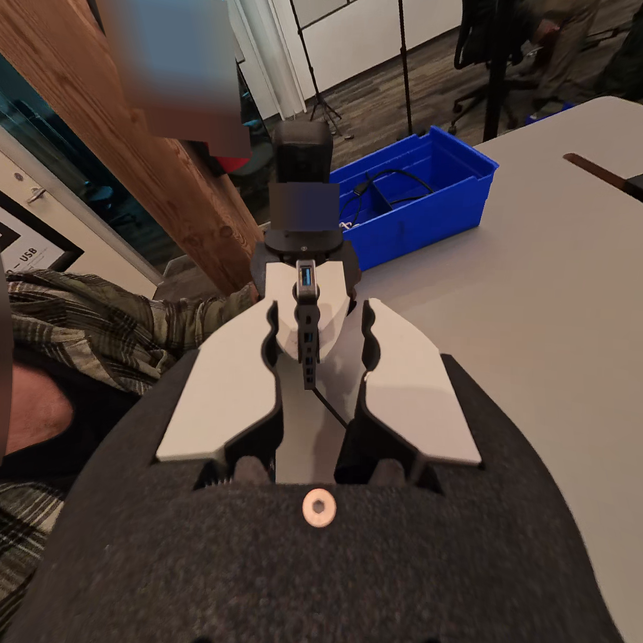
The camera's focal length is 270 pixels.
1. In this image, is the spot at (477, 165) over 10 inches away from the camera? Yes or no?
Yes.
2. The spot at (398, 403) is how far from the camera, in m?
Approximately 0.074 meters.
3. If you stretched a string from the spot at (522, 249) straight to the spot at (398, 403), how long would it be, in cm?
Approximately 45.7 centimeters.
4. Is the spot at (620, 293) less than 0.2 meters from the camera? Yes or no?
No.
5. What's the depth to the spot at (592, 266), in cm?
Approximately 35.6 centimeters.
